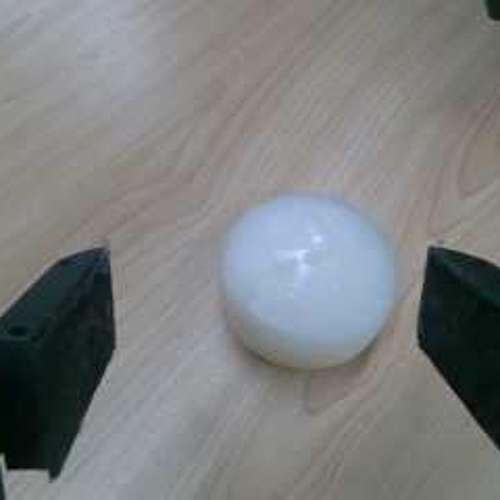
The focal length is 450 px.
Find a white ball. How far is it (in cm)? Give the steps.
Location: (309, 273)
Opposite edges: (221, 281), (394, 281)
Apparent size = 394 - 221 = 173 px
Actual size ≈ 6.1 cm
Distance = focal length × actual size / apparent size = 450 × 6.1 / 173 = 15.9 cm
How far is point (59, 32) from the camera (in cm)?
27.9
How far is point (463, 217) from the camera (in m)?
0.206
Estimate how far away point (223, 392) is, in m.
0.177
